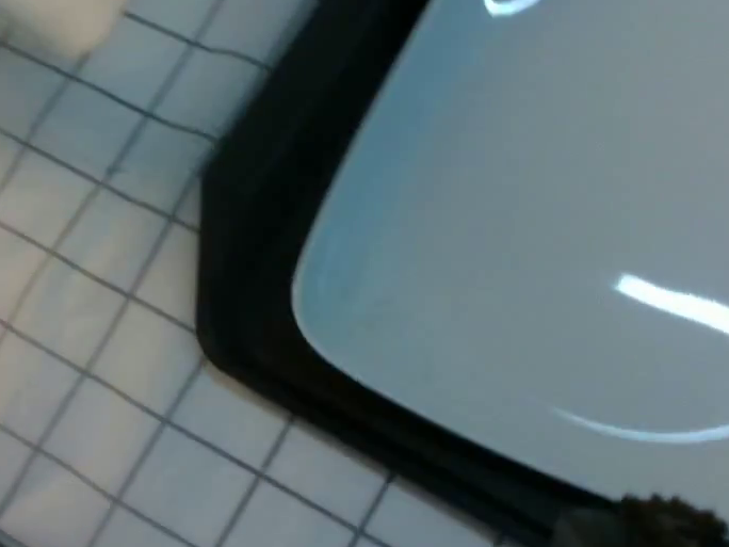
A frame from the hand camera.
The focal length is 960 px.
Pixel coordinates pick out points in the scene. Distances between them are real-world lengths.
Determine the distance from point (209, 250) to point (253, 96).
79 millimetres

Along the viewing direction, how far away is point (253, 96)?
442 millimetres

Is point (680, 386) nearer the camera than point (95, 70), or is it the reverse?
Point (680, 386)

Point (161, 460) is how far from the camera?
407 millimetres

If you stretched a string from point (278, 461) straight to point (166, 414), how long would it be?
55 millimetres

